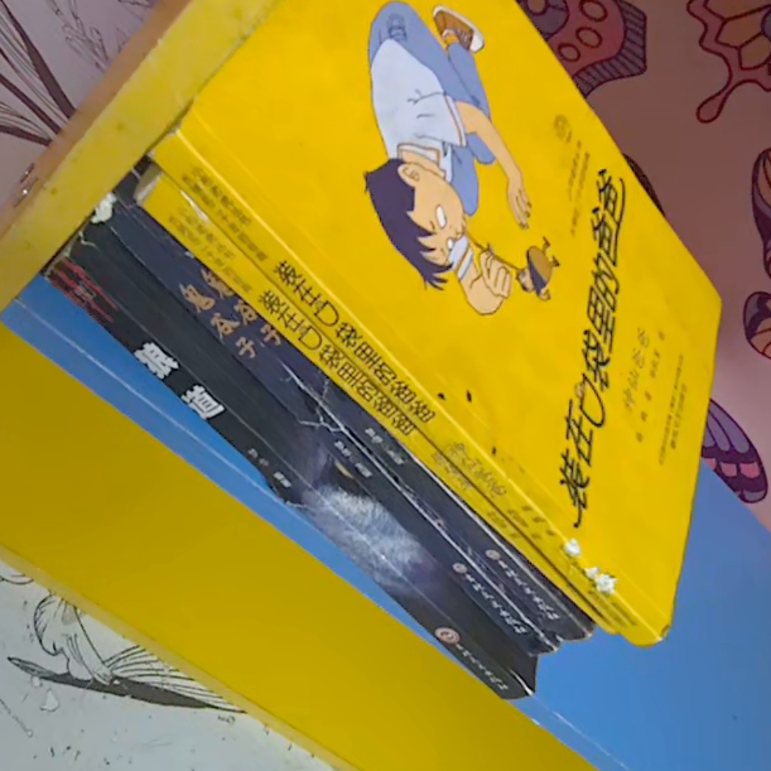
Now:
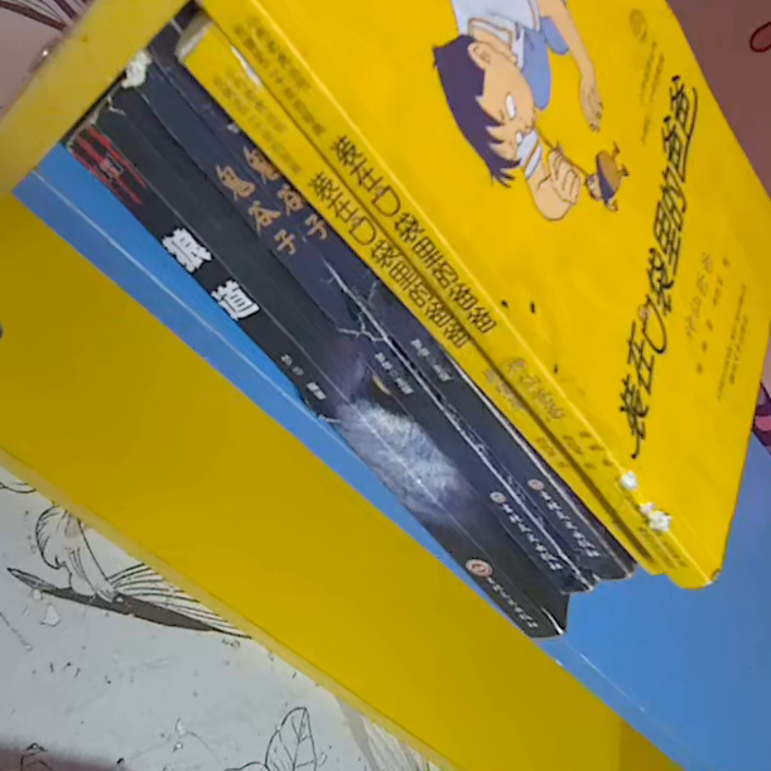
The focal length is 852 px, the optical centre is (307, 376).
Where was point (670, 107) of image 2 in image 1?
[598, 199]
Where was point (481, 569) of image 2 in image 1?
[449, 636]
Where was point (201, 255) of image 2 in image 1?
[169, 364]
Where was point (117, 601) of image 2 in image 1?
[114, 683]
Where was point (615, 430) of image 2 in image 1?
[555, 502]
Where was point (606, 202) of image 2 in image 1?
[538, 292]
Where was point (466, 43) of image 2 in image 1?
[395, 166]
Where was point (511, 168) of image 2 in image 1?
[444, 272]
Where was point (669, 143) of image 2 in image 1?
[599, 231]
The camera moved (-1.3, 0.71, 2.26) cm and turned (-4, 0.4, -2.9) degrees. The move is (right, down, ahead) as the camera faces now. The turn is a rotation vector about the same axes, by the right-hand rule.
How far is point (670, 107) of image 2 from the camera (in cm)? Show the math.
Match in image 1: (598, 199)
Lens distortion: small, but non-square pixels can throw off triangulation
Estimated depth: about 27.4 cm
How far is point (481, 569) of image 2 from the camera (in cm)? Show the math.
Match in image 1: (449, 636)
Lens distortion: small, but non-square pixels can throw off triangulation
Estimated depth: about 27.2 cm
